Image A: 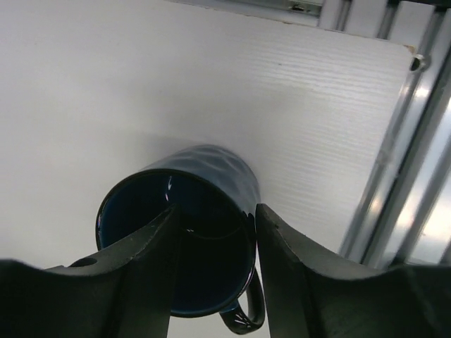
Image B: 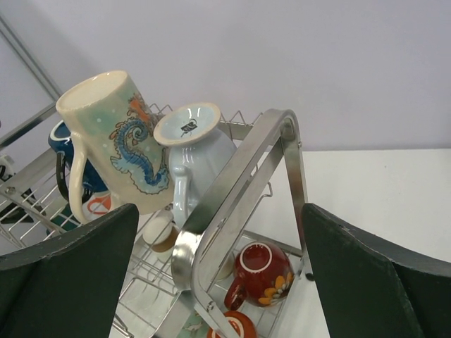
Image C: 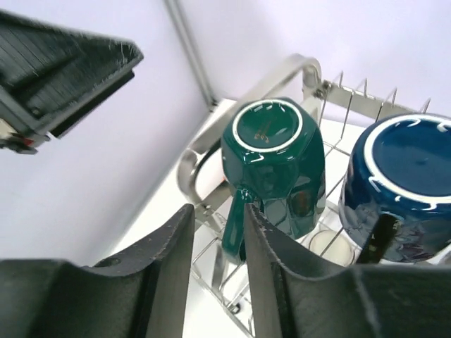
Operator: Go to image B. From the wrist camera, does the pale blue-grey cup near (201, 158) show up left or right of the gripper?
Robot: Left.
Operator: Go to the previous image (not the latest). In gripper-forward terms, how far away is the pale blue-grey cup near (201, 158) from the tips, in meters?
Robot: 0.085 meters.
